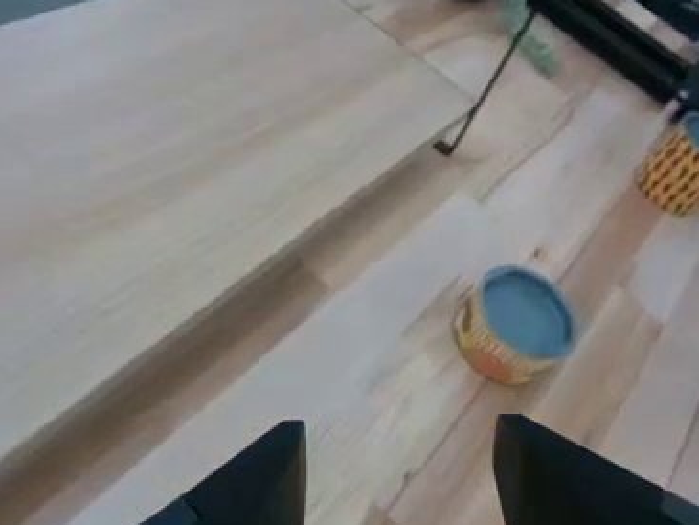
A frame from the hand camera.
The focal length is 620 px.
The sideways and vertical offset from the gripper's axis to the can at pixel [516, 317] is 9.2 cm right and 5.8 cm down.
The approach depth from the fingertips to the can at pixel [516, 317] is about 24.9 cm.
